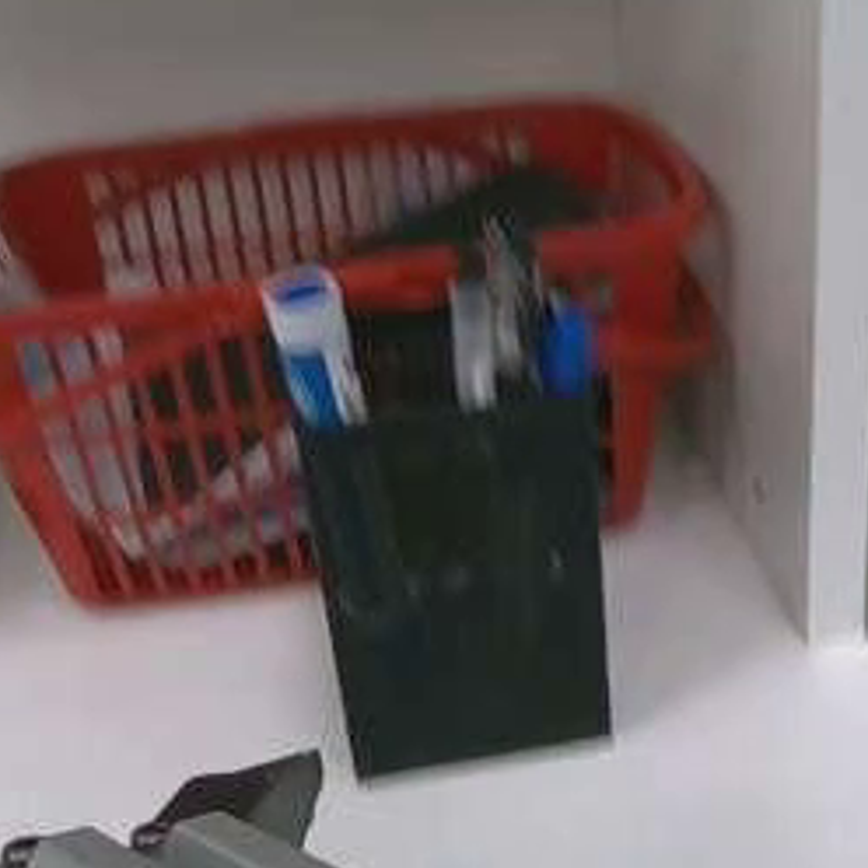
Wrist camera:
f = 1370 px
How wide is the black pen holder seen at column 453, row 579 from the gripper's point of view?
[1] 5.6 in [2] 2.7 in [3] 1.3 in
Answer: [2]
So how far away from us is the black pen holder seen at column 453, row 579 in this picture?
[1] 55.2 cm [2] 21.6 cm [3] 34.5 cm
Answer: [3]
